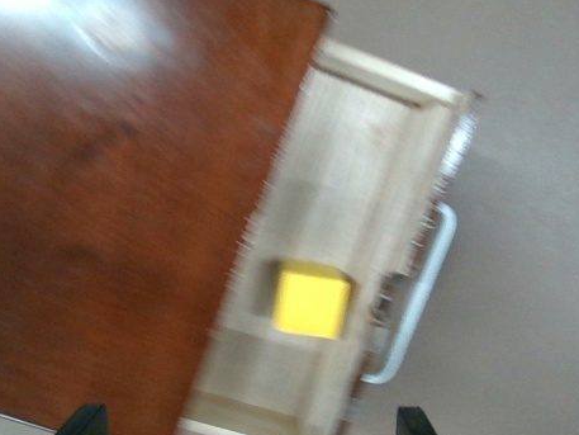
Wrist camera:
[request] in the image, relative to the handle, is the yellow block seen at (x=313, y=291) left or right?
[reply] Left
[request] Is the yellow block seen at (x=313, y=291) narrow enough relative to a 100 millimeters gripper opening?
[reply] Yes
